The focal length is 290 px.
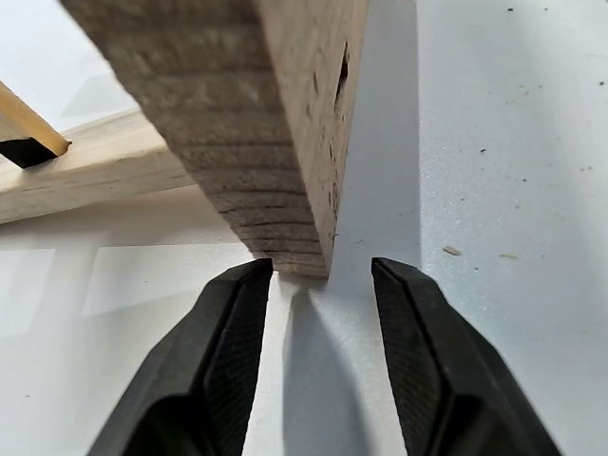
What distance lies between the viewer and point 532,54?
0.138 metres

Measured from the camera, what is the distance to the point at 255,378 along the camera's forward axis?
82 mm

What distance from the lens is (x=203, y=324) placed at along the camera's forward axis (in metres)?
0.063

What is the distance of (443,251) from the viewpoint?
0.105m

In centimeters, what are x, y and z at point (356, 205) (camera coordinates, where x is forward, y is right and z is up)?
(12.1, 1.9, 1.7)

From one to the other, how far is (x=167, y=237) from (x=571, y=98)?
0.618ft

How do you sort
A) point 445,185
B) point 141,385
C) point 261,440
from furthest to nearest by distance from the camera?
point 445,185 > point 261,440 > point 141,385

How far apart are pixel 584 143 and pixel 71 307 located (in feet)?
0.734

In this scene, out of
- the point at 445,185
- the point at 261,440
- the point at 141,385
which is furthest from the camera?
the point at 445,185

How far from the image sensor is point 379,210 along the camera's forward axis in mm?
118

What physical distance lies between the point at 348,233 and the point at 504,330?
0.200 feet

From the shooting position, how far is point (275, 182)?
65 millimetres

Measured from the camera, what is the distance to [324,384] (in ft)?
0.303

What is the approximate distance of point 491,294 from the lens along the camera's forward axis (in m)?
0.095

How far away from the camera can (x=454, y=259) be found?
10.3 centimetres

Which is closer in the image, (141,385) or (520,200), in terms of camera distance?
(141,385)

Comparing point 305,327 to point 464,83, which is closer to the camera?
point 305,327

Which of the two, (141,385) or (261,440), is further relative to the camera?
(261,440)

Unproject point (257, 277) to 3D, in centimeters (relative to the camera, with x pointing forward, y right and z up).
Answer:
(8.6, -1.6, -0.9)

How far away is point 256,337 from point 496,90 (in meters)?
0.150

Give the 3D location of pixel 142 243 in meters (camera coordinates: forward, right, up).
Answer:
(0.132, -0.078, 0.001)

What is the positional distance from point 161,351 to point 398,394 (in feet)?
0.189
